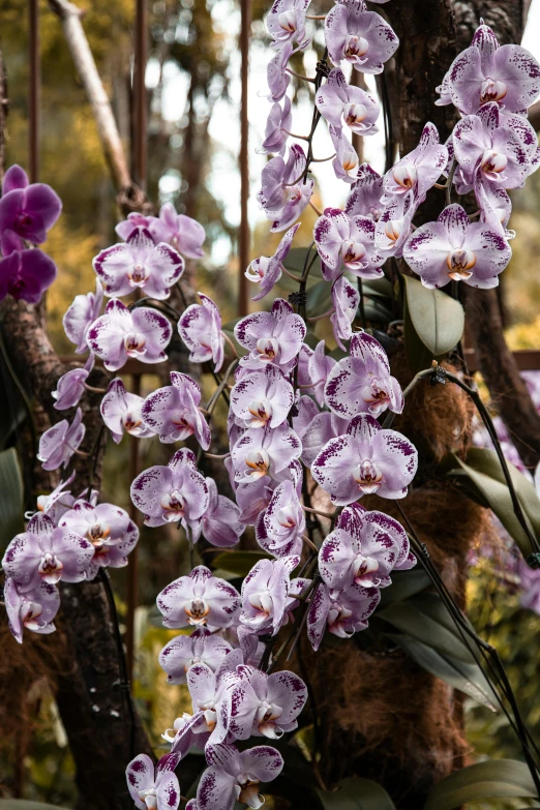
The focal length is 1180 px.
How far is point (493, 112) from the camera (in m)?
0.869
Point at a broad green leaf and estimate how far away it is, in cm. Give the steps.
Position in the image: (449, 669)
Endpoints: (389, 633), (496, 710)
Apparent size = √((496 - 389)² + (710 - 633)²) = 132 px
Real size ≈ 11.5 cm
Depth = focal length × real size / apparent size = 1180 × 11.5 / 132 = 102.8 cm
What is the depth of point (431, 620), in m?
1.028
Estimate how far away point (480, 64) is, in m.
0.873
